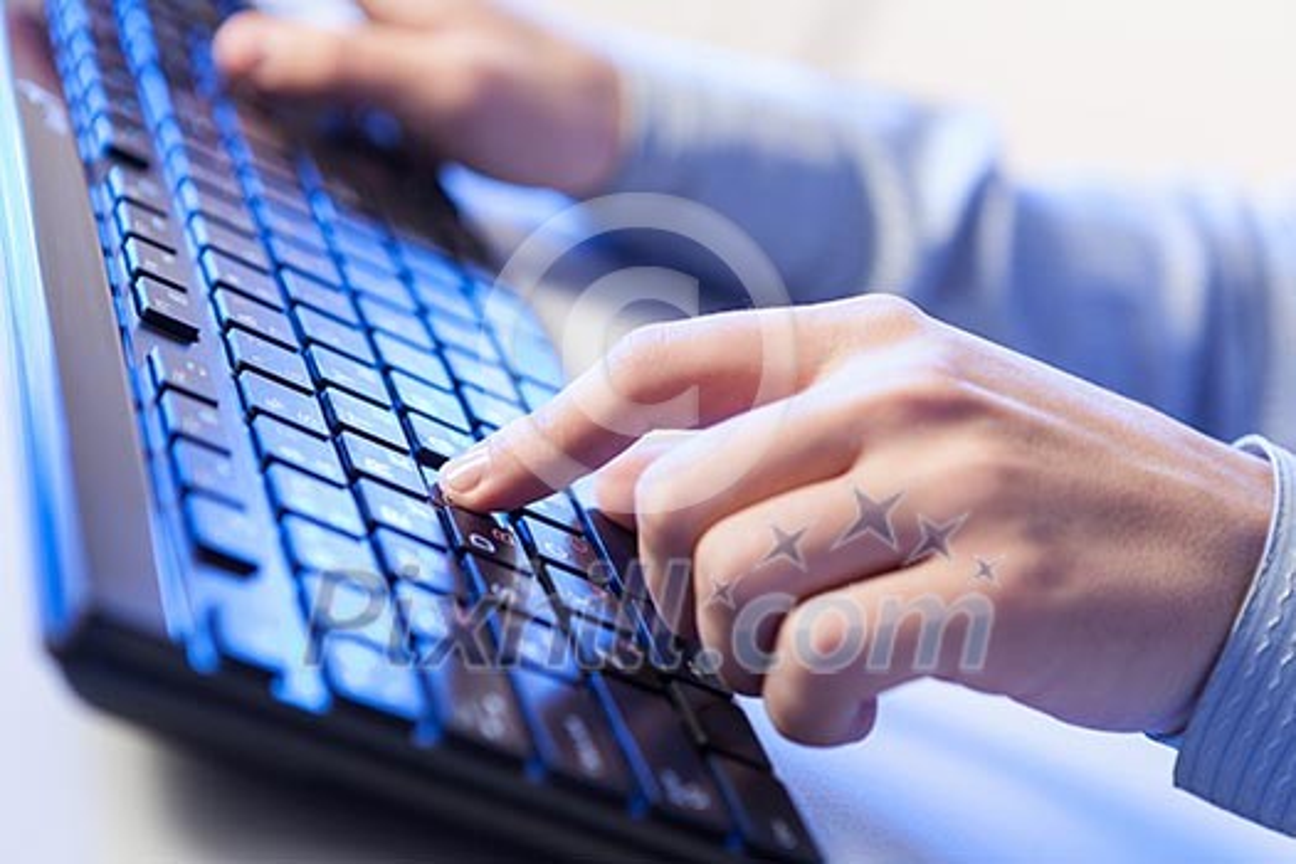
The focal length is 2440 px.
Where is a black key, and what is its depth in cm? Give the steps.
Location: (667, 759)
Endpoints: (613, 680), (722, 835)
Size in pixels = sqrt((722 - 613)^2 + (835 - 680)^2) = 189 px
Real size ≈ 2.6 cm
Distance = focal length * real size / size in pixels = 2440 * 2.6 / 189 = 33.6 cm
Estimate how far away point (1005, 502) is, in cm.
37.2
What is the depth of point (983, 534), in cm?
37.0
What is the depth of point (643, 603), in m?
0.379
